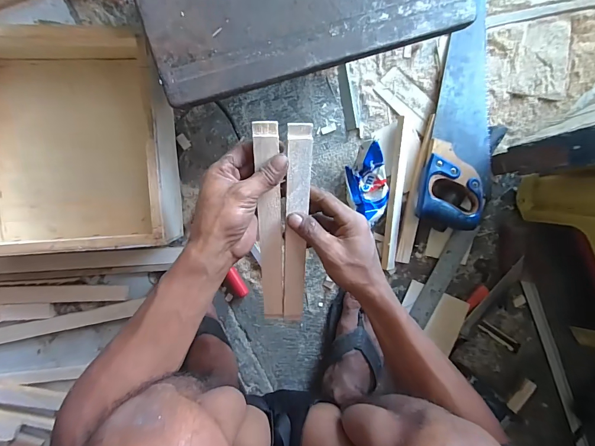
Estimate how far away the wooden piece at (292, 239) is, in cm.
40.0
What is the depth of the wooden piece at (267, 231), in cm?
39.7
